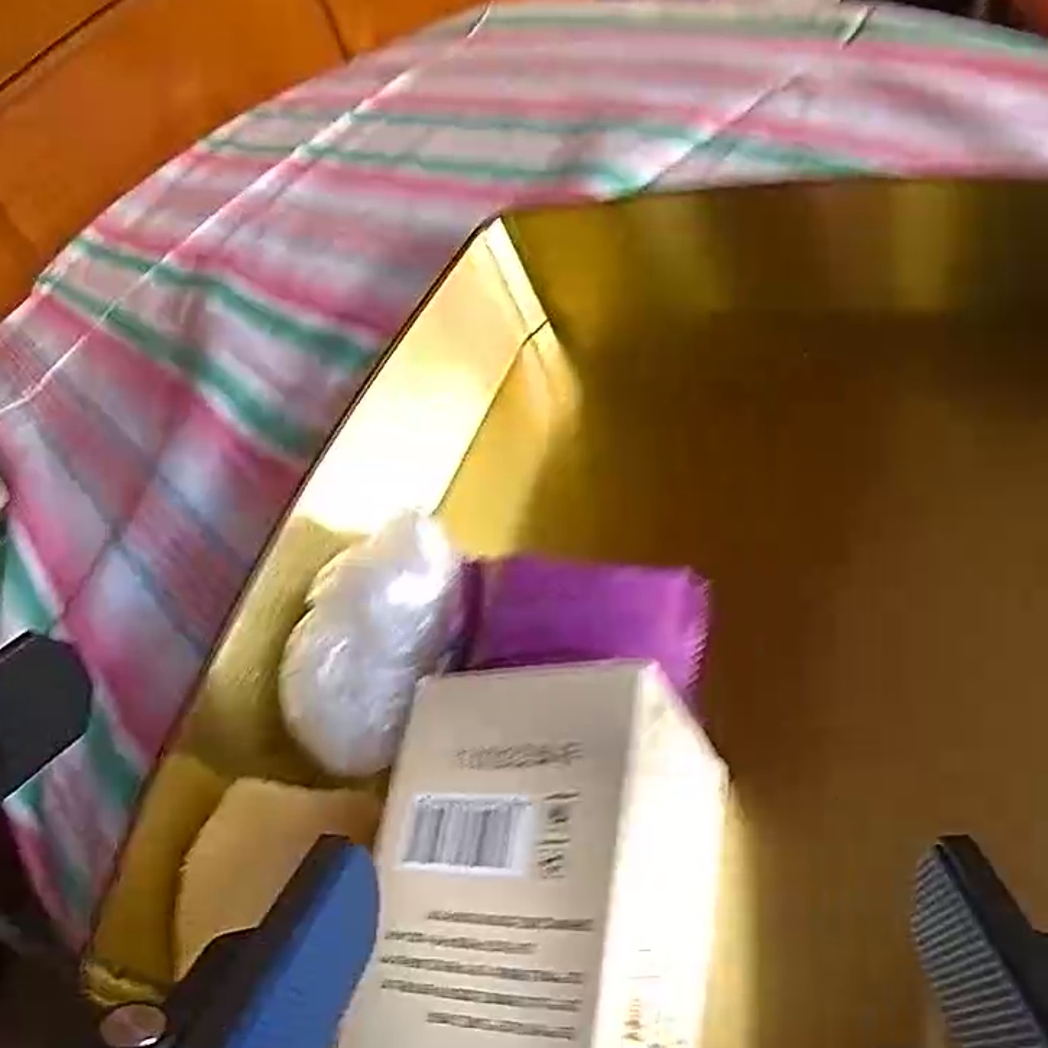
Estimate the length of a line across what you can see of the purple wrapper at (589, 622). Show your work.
Physical size ≈ 6.2 cm
Edge pixels: (461, 604), (707, 639)
Apparent size = √((707 − 461)² + (639 − 604)²) = 248 px
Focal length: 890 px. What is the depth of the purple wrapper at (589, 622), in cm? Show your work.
Distance = focal length × physical size / apparent size = 890 × 6.2 / 248 = 22.2 cm
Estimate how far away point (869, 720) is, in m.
0.203
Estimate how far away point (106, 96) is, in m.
0.606
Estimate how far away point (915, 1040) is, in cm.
16.1
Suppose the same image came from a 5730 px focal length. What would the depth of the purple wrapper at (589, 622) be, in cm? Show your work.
Distance = focal length × physical size / apparent size = 5730 × 6.2 / 248 = 143.2 cm
